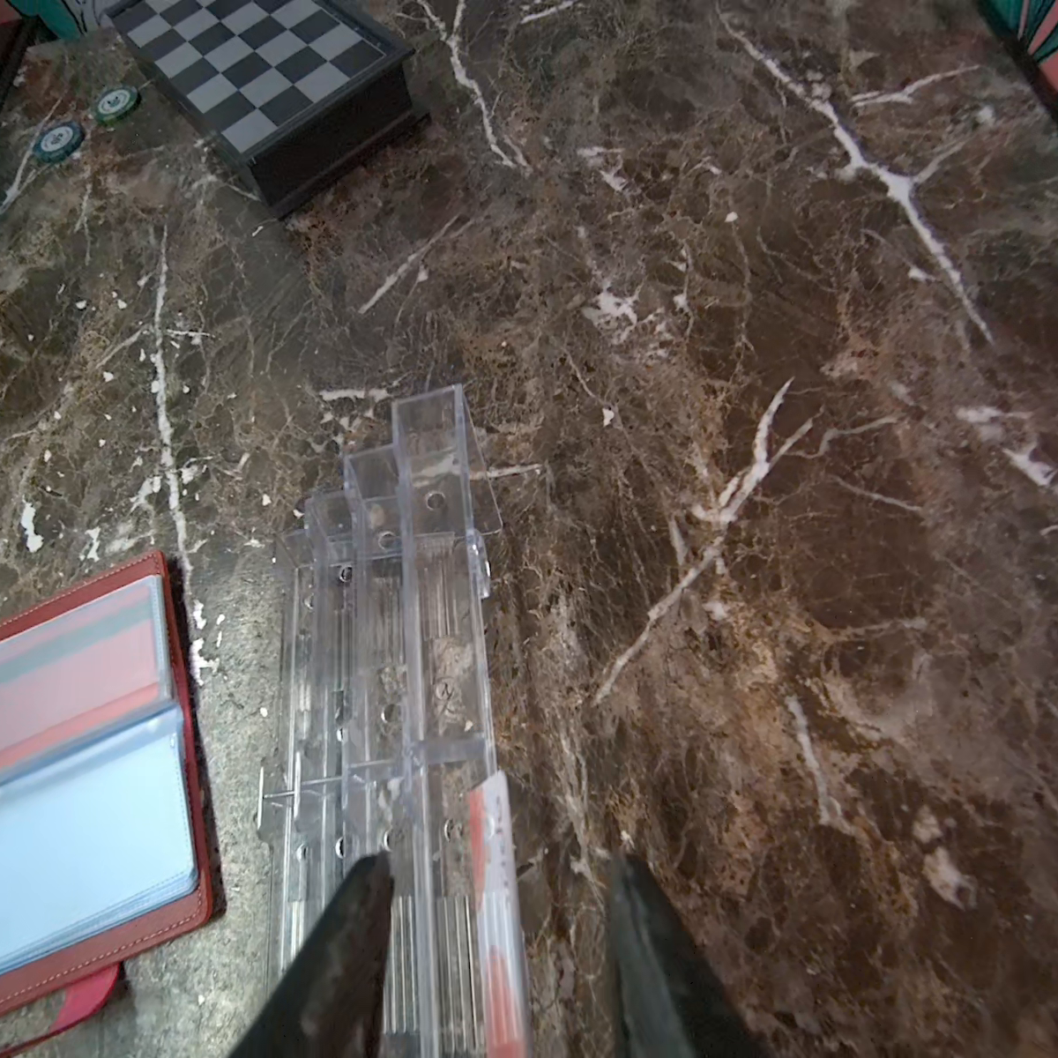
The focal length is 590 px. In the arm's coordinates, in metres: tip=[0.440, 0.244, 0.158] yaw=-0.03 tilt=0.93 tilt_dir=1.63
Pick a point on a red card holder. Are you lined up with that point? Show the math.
Red card holder: at (66, 967)
Where the gripper would land if it went straight down: (533, 870)
Error right in the picture ~ -0.179 m
Error up in the picture ~ -0.029 m
Picture right, in the arm's axes = (cos(yaw), sin(yaw)) = (cos(-0.03), sin(-0.03)) = (1.000, -0.030)
Picture up, in the arm's axes = (-sin(yaw), cos(yaw)) = (0.030, 1.000)
Move = error right * picture right + error up * picture up = -0.179 * (1.000, -0.030) + (-0.029) * (0.030, 1.000) = (-0.180, -0.024) m
New position = tip + move = (0.440, 0.244) + (-0.180, -0.024) = (0.260, 0.220) m
Distance to move = sqrt((-0.180)**2 + (-0.024)**2) = 0.182 m
Lined up (within 0.02 m)? 0.182 >= 0.02, so no
